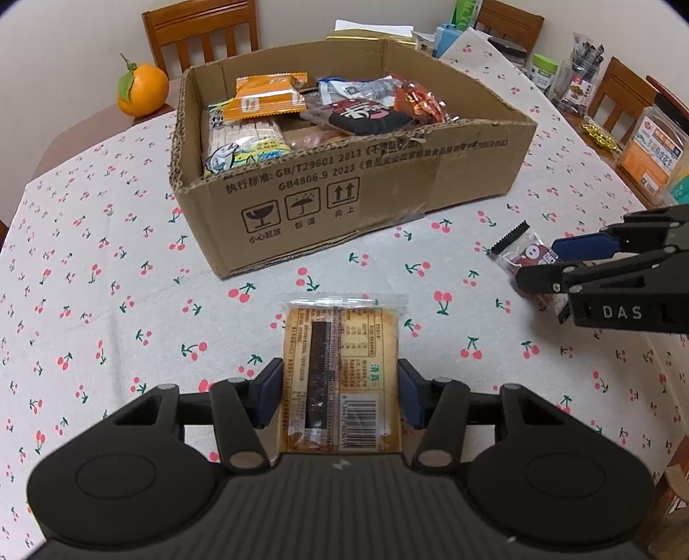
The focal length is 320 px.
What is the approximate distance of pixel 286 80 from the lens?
0.239 meters

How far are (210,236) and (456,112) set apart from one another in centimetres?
25.8

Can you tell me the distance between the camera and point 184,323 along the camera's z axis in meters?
0.182

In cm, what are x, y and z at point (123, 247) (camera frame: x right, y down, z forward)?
(-17.5, -3.3, 21.4)

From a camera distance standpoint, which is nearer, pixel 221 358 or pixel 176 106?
pixel 221 358

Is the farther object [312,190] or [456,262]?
[456,262]

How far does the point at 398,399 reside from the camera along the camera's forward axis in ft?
0.435

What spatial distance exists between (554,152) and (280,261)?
1.150ft

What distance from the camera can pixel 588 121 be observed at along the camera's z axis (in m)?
0.384

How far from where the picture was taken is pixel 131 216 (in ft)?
0.765

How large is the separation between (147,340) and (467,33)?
1.889 ft

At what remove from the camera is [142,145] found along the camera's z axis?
296mm

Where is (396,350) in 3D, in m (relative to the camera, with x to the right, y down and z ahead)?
(0.026, 0.029, 0.145)

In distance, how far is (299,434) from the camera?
4.95 inches

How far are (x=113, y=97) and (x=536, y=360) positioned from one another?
1359mm

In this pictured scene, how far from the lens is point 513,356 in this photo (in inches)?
6.83

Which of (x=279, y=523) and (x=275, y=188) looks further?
(x=275, y=188)

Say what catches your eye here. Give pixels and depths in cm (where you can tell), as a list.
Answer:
- cherry-print bench [129, 302]: 18.8 cm
- clear-wrapped biscuit pack [342, 345]
